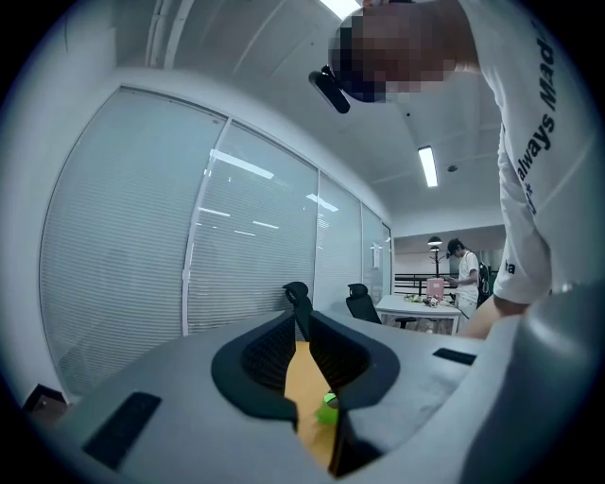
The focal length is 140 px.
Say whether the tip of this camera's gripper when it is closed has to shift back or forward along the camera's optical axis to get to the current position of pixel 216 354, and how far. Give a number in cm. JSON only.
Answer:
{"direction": "back", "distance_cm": 5.7}

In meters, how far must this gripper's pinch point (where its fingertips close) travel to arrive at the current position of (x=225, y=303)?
0.97

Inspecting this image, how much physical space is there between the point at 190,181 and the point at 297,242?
968 millimetres

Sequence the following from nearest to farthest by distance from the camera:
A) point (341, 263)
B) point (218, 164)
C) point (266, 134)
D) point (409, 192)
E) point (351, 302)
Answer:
point (218, 164)
point (266, 134)
point (351, 302)
point (341, 263)
point (409, 192)

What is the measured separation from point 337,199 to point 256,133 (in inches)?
48.94

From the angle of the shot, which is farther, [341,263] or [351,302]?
[341,263]

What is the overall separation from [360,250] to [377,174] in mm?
2010

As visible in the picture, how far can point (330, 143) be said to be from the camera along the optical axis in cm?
189.7

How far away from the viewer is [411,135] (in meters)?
1.76

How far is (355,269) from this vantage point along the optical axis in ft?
6.58

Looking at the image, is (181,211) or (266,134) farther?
(266,134)

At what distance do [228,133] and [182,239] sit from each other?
2.934 ft

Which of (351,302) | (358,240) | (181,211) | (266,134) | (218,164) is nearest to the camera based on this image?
(181,211)

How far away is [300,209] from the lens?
136.3cm

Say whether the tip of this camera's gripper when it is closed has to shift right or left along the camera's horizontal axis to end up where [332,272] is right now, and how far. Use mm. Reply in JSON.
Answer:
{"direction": "right", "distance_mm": 342}

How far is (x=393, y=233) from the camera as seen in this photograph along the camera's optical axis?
3637mm

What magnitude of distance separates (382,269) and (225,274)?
9.841 ft

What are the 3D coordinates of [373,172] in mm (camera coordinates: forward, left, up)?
(2815, -1607, 1589)

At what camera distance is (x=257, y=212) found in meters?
1.07

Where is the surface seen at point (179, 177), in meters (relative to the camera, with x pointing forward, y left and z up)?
(0.694, 0.784, 0.421)

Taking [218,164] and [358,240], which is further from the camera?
[358,240]

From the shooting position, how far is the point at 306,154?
1511 millimetres

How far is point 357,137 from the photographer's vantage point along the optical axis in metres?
2.05

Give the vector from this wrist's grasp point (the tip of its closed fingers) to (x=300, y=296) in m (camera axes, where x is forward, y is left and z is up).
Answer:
(0.908, 0.023, -0.341)

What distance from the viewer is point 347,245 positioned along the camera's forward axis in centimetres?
189.1

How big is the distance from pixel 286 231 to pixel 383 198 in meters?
3.24

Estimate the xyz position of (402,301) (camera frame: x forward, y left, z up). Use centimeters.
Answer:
(175.5, -146.3, -85.0)
